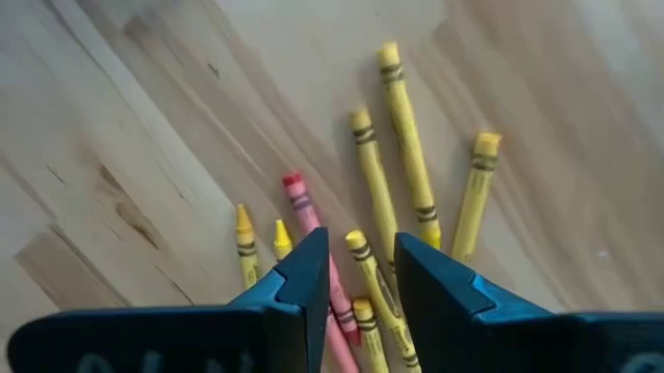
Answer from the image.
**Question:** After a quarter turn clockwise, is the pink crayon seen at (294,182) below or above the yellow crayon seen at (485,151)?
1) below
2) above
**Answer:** 2)

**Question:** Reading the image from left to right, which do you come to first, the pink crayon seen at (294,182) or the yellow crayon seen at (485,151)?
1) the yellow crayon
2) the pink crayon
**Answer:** 2)

